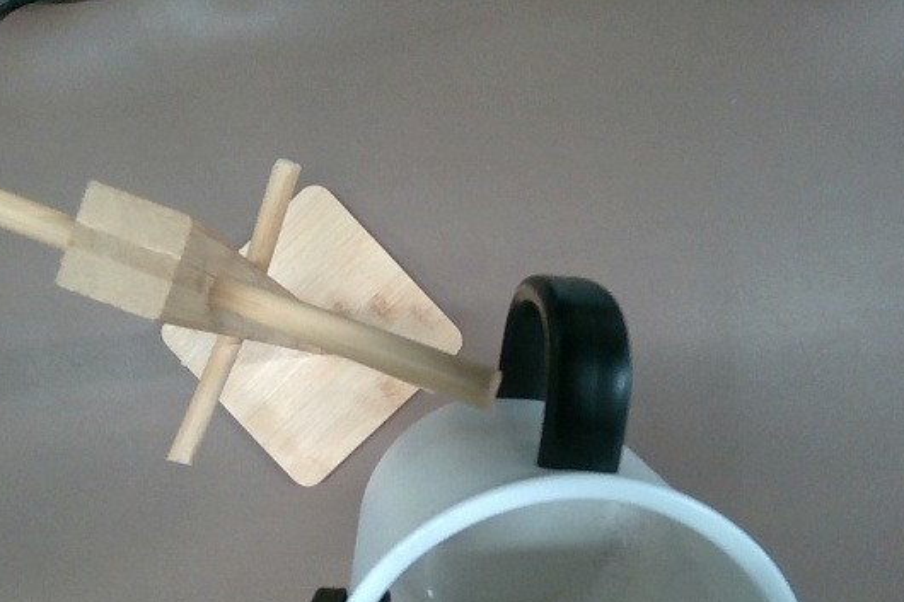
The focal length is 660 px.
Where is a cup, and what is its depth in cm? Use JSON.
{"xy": [536, 558], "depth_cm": 20.0}
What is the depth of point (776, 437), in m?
0.482
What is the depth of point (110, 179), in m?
0.477
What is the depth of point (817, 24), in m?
0.469
